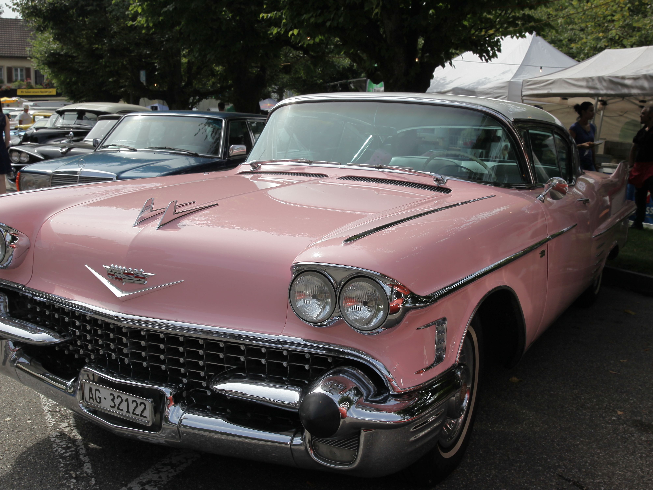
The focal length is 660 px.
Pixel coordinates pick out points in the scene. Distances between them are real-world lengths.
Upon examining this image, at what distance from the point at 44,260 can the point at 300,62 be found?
2253 cm

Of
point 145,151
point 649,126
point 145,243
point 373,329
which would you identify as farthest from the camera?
point 649,126

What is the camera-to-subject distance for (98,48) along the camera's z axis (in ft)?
82.3

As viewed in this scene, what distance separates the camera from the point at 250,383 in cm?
221

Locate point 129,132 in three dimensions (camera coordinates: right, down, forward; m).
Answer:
(-2.32, -1.33, 7.88)

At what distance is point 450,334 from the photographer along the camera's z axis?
2.39 meters

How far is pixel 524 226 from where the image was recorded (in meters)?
3.15

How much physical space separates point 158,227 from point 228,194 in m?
0.65

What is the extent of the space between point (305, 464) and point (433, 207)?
1220mm

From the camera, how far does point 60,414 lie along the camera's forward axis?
3392mm

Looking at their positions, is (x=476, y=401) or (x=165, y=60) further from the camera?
(x=165, y=60)

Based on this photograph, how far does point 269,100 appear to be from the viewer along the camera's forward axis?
73.4 feet

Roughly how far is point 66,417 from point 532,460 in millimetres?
2250

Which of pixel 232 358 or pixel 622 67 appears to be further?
pixel 622 67

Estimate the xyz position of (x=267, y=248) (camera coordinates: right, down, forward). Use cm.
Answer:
(-21, 1, 236)

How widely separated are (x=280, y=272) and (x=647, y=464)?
1.96m

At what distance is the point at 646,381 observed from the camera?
3981 millimetres

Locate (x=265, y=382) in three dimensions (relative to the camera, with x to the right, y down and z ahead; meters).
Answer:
(-0.20, 0.46, 2.23)

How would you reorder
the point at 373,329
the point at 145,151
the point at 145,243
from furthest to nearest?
the point at 145,151, the point at 145,243, the point at 373,329

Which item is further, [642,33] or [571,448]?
[642,33]

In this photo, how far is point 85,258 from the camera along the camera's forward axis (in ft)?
8.68

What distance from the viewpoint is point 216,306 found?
7.68 ft

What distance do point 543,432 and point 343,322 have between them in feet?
5.38
